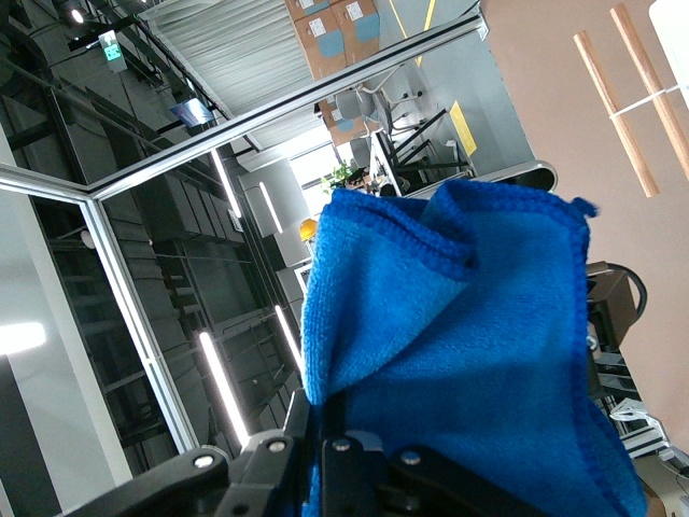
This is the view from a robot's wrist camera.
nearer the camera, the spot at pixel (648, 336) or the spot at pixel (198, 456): spot at pixel (198, 456)
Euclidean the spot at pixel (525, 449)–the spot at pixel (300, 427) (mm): 81
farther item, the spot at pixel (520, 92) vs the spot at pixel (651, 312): spot at pixel (520, 92)
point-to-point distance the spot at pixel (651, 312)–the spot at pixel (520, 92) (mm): 588
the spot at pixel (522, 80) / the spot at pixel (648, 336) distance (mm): 649
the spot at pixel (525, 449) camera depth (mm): 147
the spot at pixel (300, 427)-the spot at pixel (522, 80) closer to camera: spot at pixel (300, 427)
